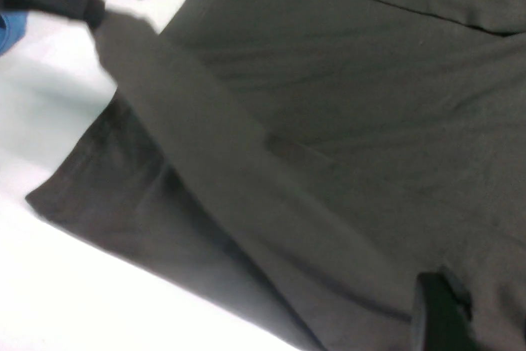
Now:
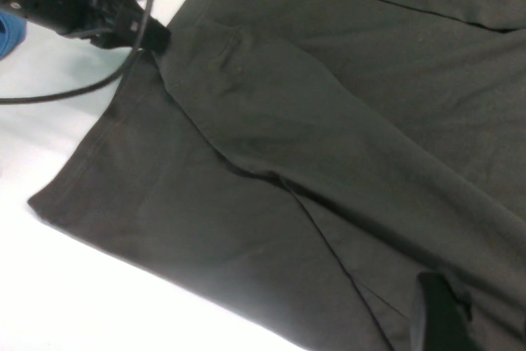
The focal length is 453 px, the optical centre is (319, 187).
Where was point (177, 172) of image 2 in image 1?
[175, 171]
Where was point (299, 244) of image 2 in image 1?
[296, 244]
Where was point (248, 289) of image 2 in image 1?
[244, 289]
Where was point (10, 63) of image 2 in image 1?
[11, 59]
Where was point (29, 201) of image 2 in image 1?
[26, 197]
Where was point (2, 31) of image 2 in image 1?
[2, 27]
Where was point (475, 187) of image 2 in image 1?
[473, 190]
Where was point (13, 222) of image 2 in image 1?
[11, 218]
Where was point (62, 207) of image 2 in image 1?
[60, 203]
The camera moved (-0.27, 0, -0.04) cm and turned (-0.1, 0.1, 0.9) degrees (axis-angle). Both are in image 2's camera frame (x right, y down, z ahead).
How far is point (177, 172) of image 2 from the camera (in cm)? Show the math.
Same point in image 1: (175, 171)
Lens distortion: small
Corrected for the turn = (175, 171) rotated by (0.1, -0.1, -0.9) degrees = (174, 172)
Parallax in x = 174 - 177 = -3 px, too small to triangulate
Estimated depth: about 42.8 cm
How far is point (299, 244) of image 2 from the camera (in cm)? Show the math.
Same point in image 1: (296, 244)
Lens distortion: small
Corrected for the turn = (296, 244) rotated by (0.1, -0.1, -0.9) degrees = (296, 244)
Parallax in x = 296 - 299 = -3 px, too small to triangulate
Estimated depth: about 38.0 cm
